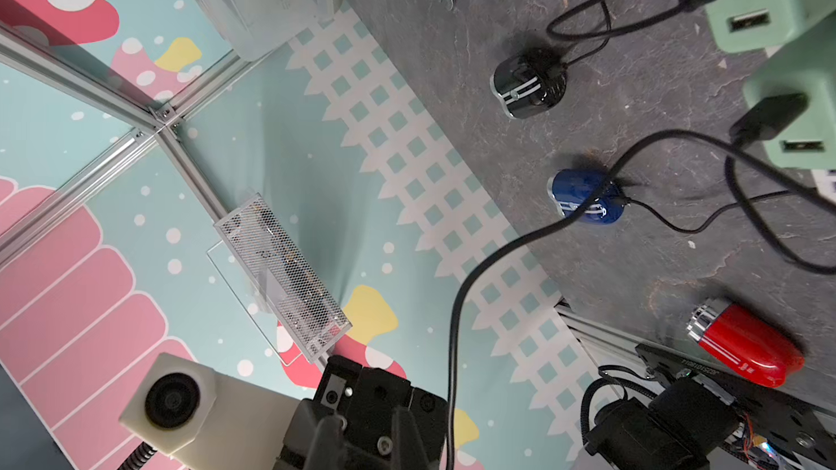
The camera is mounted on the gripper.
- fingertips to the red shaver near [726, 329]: 38.1 centimeters
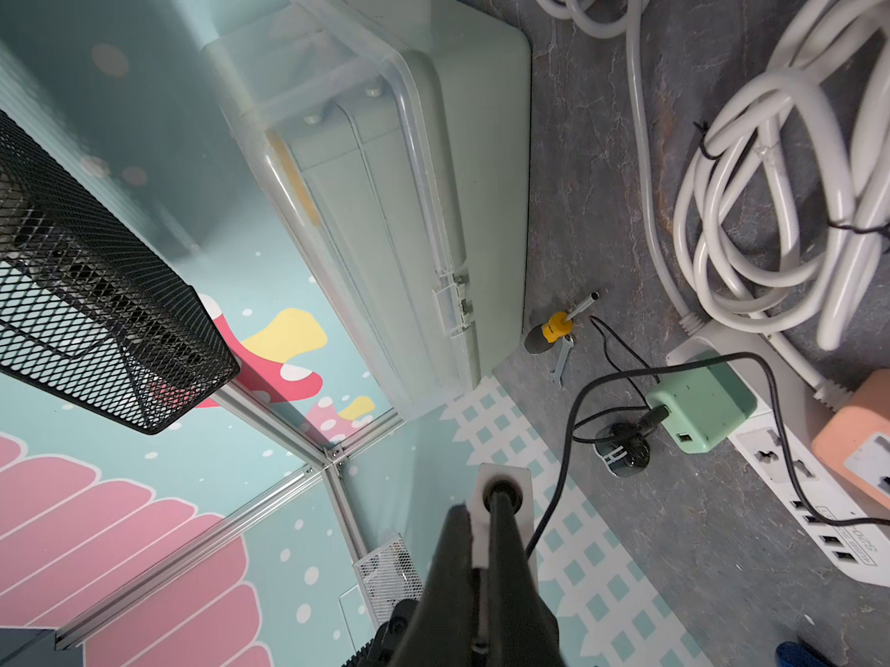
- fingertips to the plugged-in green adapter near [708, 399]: 18.4 centimeters
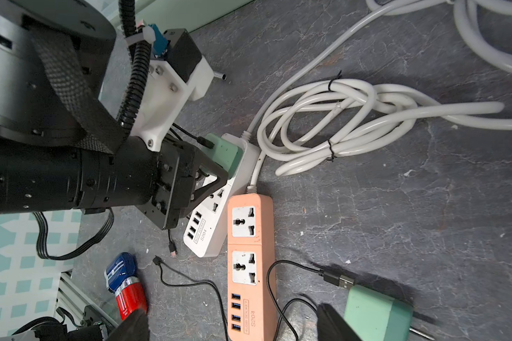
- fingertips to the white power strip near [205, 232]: 22.5 centimeters
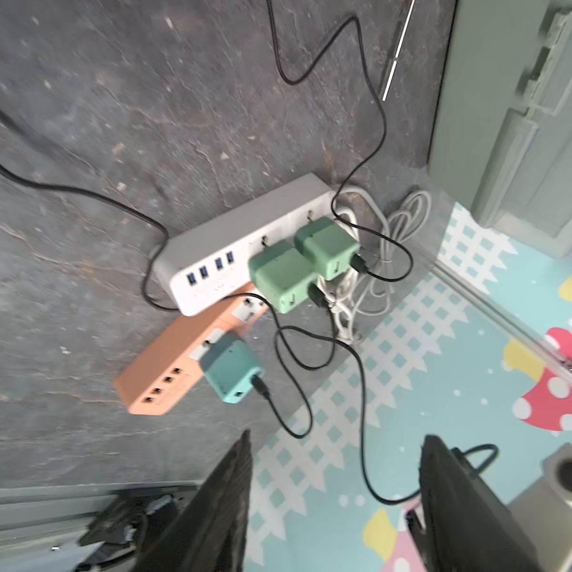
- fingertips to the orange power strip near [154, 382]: 22.9 centimeters
